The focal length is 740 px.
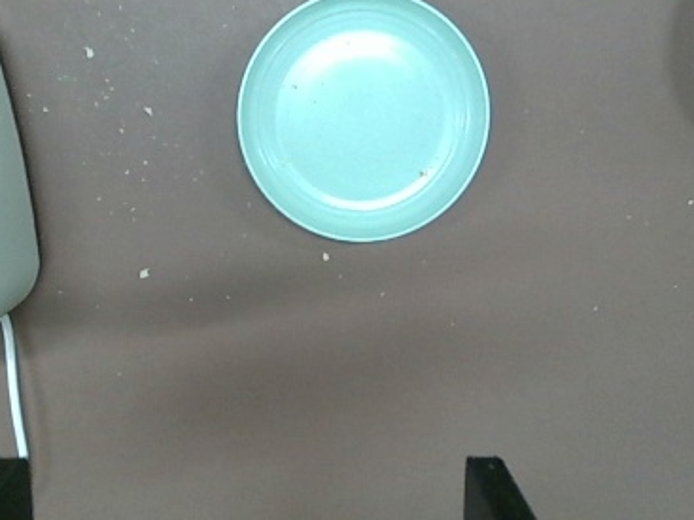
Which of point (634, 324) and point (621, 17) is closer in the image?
point (621, 17)

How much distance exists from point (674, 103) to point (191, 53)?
39.8 centimetres

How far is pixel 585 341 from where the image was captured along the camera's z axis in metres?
0.654

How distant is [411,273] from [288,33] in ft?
0.729

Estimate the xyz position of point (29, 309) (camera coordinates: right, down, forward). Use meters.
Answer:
(-0.265, 0.041, 0.598)

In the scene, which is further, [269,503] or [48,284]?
[269,503]

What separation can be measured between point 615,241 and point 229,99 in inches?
13.58

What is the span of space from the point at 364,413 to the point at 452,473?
0.098m

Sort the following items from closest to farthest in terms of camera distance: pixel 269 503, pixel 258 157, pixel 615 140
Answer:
pixel 258 157, pixel 615 140, pixel 269 503

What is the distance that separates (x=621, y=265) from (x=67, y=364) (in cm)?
47.7

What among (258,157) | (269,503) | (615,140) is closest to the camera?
(258,157)

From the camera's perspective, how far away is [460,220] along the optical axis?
619mm

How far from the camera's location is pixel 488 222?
0.622 metres

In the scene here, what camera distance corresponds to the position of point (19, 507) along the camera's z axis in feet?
0.479

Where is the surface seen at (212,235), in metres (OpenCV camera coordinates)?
(-0.111, -0.021, 0.601)

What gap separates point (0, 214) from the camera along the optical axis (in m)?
0.500

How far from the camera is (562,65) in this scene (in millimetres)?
598

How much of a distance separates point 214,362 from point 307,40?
278mm

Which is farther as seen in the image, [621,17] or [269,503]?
[269,503]

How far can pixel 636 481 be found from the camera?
2.261 ft

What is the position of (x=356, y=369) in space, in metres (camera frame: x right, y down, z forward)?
(0.007, 0.092, 0.639)

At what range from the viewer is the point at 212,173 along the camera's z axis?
58.9cm

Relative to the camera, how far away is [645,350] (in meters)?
0.661
